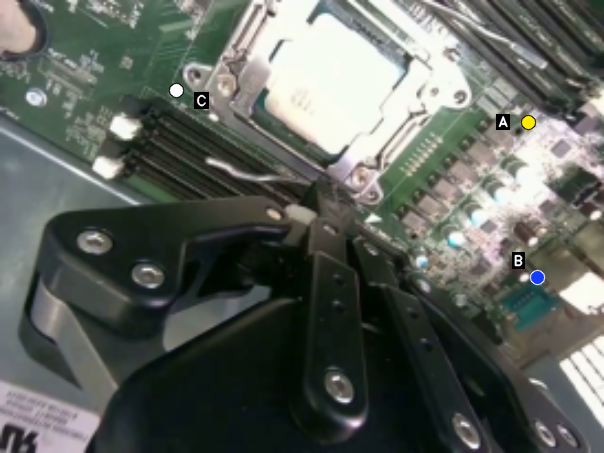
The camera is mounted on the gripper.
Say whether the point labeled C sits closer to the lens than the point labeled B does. Yes.
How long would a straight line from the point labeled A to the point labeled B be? 8.8 centimeters.
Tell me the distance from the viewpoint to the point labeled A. 15.9 centimeters.
